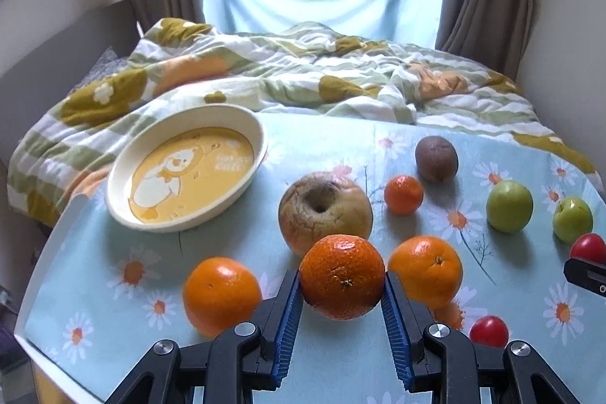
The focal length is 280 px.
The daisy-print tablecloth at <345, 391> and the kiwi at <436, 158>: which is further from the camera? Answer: I'd go with the kiwi.
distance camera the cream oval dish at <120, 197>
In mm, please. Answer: That's 237 mm.
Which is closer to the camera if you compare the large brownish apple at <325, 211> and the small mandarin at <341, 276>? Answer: The closer one is the small mandarin.
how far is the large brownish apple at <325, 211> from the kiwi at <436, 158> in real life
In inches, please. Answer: The distance is about 5.8 in.
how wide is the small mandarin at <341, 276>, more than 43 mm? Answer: no
